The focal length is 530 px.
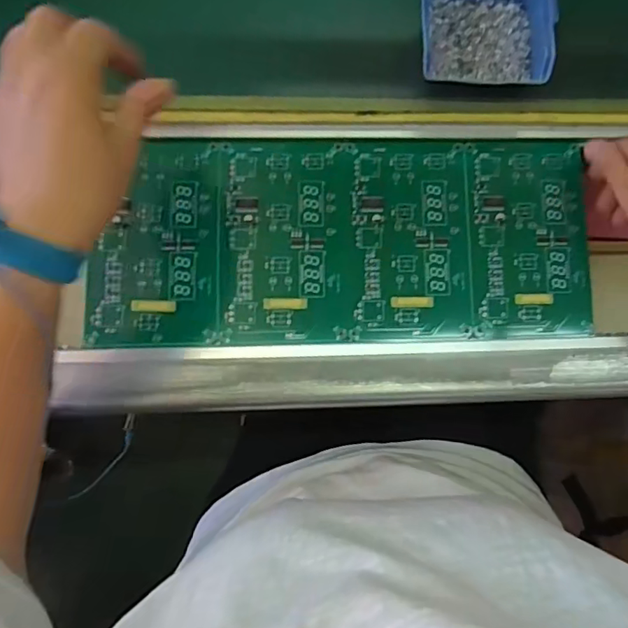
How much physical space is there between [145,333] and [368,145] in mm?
238

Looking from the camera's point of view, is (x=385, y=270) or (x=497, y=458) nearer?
(x=385, y=270)

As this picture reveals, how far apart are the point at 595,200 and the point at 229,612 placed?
41.9 cm

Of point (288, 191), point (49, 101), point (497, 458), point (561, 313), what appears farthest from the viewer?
point (497, 458)

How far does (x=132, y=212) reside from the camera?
470 millimetres

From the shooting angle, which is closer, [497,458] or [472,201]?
[472,201]

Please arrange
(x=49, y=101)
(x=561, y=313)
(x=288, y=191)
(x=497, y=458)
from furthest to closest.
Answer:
(x=497, y=458)
(x=288, y=191)
(x=561, y=313)
(x=49, y=101)

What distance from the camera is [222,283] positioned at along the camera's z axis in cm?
45.1

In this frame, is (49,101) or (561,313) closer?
(49,101)

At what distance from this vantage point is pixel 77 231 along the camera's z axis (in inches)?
13.14

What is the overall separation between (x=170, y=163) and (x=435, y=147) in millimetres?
221

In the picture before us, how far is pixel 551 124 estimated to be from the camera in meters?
0.438

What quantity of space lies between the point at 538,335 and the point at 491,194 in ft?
0.417

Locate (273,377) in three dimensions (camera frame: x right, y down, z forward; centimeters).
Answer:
(-2.7, 4.9, 41.7)

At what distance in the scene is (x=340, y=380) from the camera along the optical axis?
41.4 cm

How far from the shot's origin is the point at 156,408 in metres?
0.429

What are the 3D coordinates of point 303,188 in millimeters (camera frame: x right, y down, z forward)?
(-5, -104, 461)

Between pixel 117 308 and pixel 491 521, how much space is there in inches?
12.78

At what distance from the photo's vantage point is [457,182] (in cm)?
44.8

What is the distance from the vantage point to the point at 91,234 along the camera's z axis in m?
0.338

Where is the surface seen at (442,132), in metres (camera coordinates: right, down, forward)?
(0.113, -0.156, 0.455)

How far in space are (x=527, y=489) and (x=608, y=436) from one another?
298mm

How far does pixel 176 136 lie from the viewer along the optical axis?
0.462m
